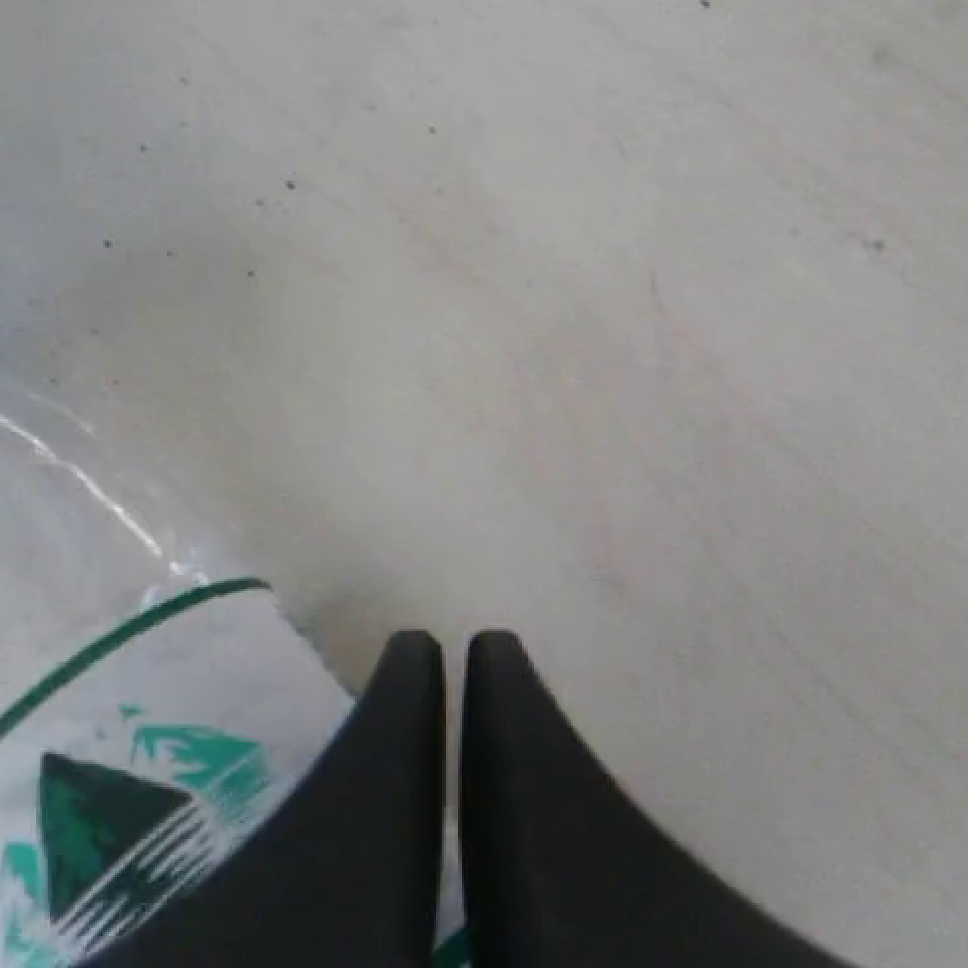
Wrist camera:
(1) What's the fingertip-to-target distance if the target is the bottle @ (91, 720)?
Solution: 4.4 cm from the fingertips.
